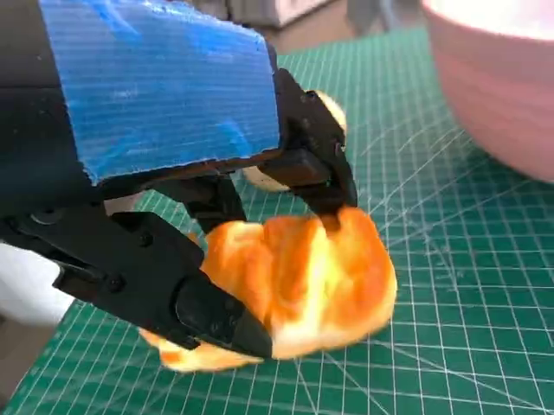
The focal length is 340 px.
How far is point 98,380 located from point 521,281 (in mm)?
200

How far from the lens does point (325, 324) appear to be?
0.13 m

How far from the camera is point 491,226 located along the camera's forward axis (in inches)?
6.63

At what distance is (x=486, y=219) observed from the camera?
0.17 m

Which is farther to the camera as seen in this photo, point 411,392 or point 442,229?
point 442,229

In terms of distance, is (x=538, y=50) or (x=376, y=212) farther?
(x=376, y=212)

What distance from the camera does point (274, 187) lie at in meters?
0.23

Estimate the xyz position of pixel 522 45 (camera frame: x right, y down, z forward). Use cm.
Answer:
(8.0, -5.3, 10.9)

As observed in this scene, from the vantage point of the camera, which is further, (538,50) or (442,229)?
(442,229)

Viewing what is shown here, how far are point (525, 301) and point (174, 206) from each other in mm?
214

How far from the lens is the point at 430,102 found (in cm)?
25.9

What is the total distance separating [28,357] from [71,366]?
1.33 inches

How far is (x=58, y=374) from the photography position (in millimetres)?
171

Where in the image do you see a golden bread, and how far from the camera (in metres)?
[299,290], 0.125 metres

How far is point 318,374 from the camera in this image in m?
0.14

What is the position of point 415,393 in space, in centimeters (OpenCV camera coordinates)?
(5.2, 6.9, 12.6)

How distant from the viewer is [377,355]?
139 millimetres
